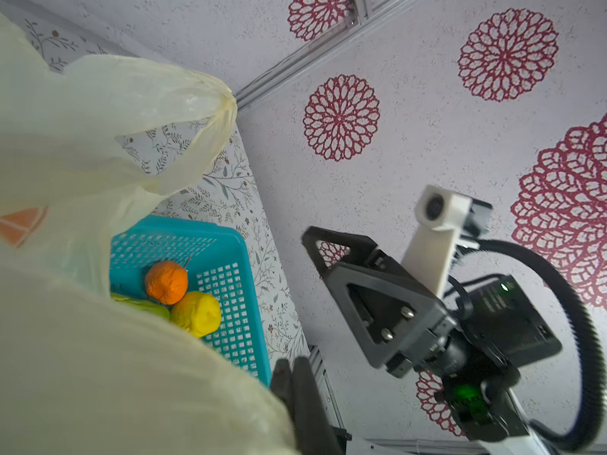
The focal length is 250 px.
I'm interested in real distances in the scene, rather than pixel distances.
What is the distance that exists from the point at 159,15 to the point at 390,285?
57.2 cm

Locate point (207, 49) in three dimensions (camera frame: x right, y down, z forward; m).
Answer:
(-0.212, -0.369, 0.551)

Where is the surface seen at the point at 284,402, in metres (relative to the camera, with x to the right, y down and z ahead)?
(-0.005, 0.044, 0.069)

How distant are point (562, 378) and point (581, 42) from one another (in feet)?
2.155

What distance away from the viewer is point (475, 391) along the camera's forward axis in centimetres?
23.4

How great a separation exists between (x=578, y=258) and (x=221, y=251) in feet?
2.388

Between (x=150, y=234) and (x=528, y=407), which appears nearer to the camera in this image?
(x=150, y=234)

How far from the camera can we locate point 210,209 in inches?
20.30

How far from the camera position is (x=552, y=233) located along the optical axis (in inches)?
22.07

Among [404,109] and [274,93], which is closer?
[404,109]

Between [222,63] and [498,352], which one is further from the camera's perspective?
[222,63]

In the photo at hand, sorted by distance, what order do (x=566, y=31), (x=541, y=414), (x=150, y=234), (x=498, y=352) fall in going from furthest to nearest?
(x=541, y=414)
(x=566, y=31)
(x=150, y=234)
(x=498, y=352)

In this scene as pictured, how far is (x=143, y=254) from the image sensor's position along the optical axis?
1.053ft

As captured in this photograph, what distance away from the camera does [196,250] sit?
0.385m

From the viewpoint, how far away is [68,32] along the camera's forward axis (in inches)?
14.03

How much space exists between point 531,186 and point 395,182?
0.277 meters

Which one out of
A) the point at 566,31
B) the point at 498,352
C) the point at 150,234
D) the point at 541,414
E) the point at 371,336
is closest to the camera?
the point at 371,336

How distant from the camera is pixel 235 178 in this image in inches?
24.75

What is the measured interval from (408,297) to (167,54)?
2.069 ft

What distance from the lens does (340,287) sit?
0.179 meters

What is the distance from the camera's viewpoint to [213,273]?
428mm

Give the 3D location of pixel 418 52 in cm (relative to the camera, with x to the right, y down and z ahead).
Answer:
(27.2, -39.0, 60.7)

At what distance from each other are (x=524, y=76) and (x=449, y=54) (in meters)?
0.156
